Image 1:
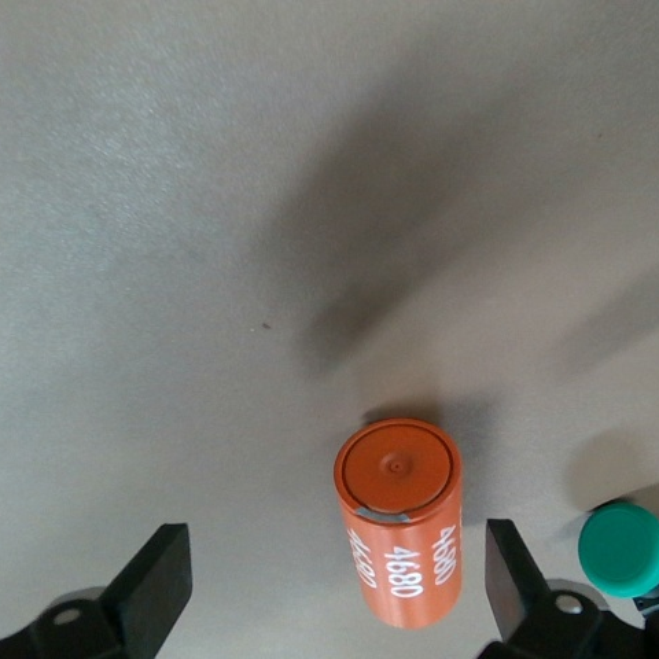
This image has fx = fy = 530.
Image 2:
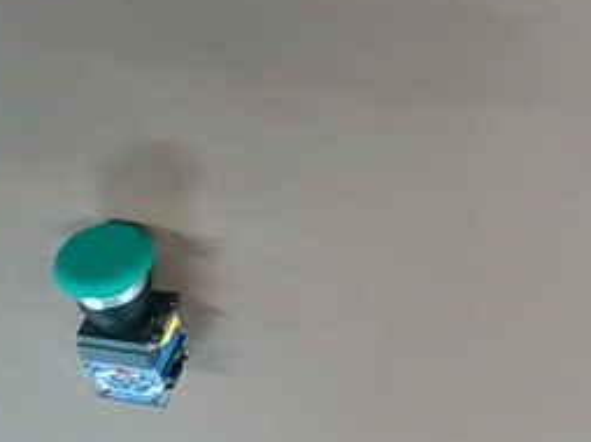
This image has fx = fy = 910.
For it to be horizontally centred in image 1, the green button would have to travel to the left.
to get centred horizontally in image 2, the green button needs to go right.
